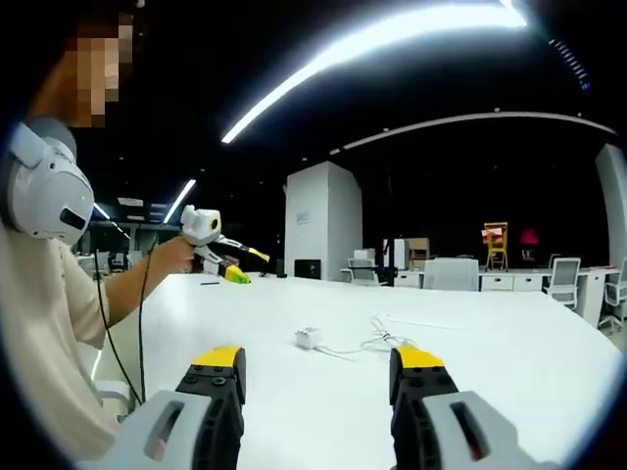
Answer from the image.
Input: camera to the spot at pixel (340, 215) distance pls
Give it in feet. No need to be exact.
Output: 11
Input: Tell me the distance from the viewpoint to the spot at pixel (276, 108). Give it in feet. No need to be exact.
Output: 7
Input: depth of the spot at pixel (345, 192)
Give it in feet. No need to be exact.
Output: 11
Input: Estimate how far from the lens the spot at pixel (339, 241) is. Give it in feet. No need to be exact.
Output: 11
